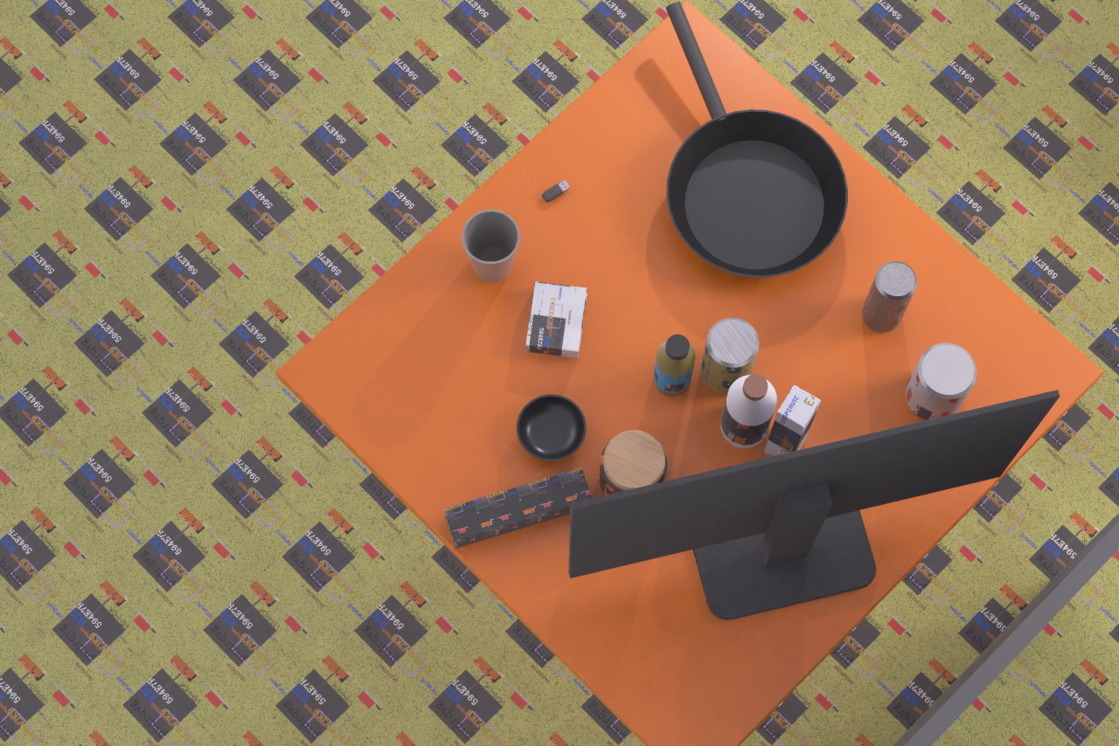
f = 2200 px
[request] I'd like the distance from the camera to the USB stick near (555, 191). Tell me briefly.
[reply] From where the picture was taken, the USB stick near (555, 191) is about 2.93m away.
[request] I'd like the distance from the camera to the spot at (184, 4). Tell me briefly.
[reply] From where the picture was taken, the spot at (184, 4) is about 3.95m away.
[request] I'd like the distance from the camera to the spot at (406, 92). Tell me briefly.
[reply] From where the picture was taken, the spot at (406, 92) is about 3.90m away.
